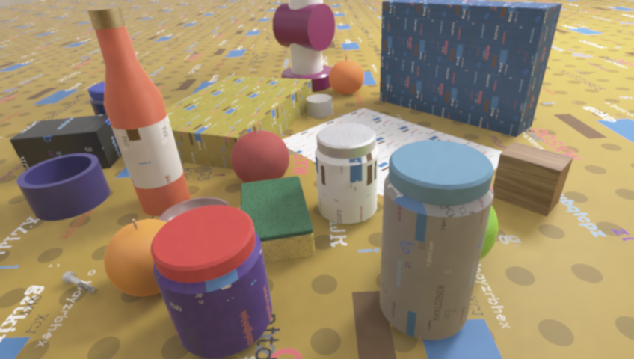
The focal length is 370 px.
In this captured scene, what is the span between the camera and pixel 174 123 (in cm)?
58.3

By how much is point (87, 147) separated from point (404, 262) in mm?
513

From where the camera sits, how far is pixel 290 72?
34.22 inches

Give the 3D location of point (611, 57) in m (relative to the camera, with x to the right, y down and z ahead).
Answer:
(0.739, -0.306, 0.939)

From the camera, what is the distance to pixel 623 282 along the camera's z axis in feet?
1.08

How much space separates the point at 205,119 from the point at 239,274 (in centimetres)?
38.6

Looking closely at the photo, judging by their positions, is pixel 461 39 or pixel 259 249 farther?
pixel 461 39

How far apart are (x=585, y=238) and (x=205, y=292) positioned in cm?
37.0

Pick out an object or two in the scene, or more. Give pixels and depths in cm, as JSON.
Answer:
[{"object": "jar", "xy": [213, 280], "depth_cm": 25.2}, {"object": "box", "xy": [234, 115], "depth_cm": 59.5}, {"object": "sponge", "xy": [279, 218], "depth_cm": 38.4}, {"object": "bolt", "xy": [78, 282], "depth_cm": 35.9}]

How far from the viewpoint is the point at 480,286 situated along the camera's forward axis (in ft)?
1.10

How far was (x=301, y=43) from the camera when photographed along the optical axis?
80.1 centimetres

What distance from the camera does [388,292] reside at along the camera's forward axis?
288mm

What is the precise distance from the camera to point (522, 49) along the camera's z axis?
1.743ft

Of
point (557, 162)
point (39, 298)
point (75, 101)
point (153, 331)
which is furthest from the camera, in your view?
point (75, 101)

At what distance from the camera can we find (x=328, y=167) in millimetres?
386

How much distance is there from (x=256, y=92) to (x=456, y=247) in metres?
0.54

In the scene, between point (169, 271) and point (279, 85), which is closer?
point (169, 271)

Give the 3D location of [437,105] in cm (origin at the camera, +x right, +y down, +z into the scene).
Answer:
(21.6, -13.3, 67.0)
